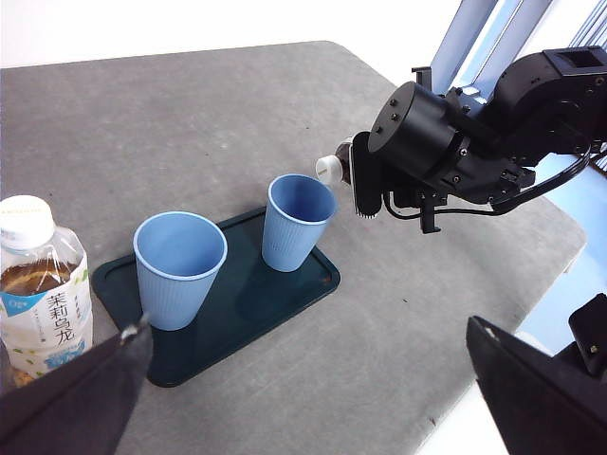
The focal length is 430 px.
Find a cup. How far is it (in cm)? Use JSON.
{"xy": [180, 246], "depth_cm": 44.7}
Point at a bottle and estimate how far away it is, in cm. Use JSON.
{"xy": [45, 291], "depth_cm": 27.5}
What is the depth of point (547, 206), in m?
0.898
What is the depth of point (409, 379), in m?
0.510
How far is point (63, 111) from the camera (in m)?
0.645
